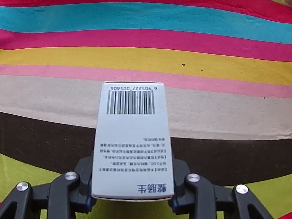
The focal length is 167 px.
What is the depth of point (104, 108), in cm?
9.4
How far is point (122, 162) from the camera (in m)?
0.078
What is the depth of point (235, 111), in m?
0.161
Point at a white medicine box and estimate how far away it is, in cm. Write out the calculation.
Pixel: (133, 142)
Edges: (94, 141), (170, 141)
Size in pixels = 170 - 94 = 76 px
Physical size ≈ 3.9 cm
Distance from the camera = focal length * physical size / size in pixels = 167 * 3.9 / 76 = 8.6 cm
